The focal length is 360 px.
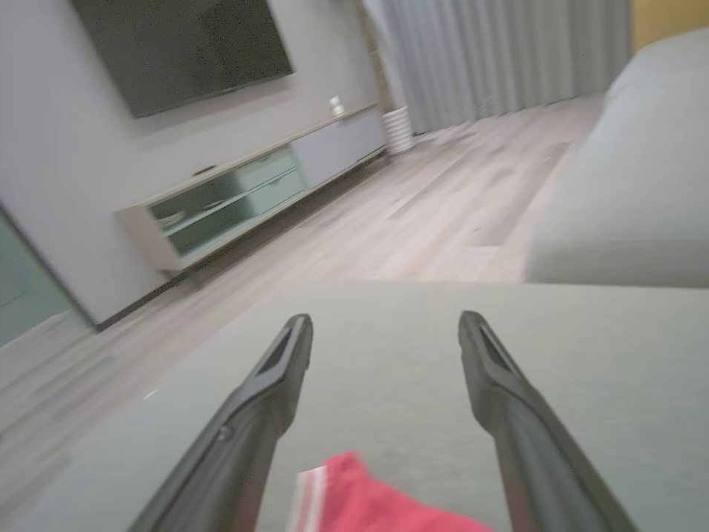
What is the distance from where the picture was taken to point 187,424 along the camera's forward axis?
0.376 meters

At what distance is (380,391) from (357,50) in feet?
12.285

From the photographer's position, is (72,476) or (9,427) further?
(9,427)

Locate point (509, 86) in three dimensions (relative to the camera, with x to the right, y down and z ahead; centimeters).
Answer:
(145.1, -167.0, 340.9)

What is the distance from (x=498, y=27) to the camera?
3.234m

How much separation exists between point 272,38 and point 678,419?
307.7 cm

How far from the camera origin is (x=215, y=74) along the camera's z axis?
7.699 feet

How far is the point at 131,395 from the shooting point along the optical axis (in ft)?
4.234

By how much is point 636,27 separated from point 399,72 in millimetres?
2300

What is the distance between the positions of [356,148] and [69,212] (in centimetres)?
189.3

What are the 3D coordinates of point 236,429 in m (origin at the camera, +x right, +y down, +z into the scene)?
(-0.023, 0.032, 0.070)

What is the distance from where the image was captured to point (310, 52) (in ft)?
9.963

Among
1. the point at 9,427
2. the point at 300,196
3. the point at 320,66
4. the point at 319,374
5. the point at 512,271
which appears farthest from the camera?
the point at 320,66

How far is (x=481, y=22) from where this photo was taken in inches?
129.67

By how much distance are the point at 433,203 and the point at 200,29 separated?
1.734 m

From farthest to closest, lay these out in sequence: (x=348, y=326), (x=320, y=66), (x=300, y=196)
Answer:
(x=320, y=66)
(x=300, y=196)
(x=348, y=326)

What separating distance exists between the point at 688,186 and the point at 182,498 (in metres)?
0.651

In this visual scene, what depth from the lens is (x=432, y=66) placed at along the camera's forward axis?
12.287 feet

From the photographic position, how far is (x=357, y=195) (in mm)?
2676

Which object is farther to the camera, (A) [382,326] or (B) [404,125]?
(B) [404,125]

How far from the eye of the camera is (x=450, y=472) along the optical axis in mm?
218

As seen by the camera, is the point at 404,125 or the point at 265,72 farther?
the point at 404,125

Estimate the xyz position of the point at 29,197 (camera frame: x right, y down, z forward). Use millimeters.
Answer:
(-1468, -308, 1725)
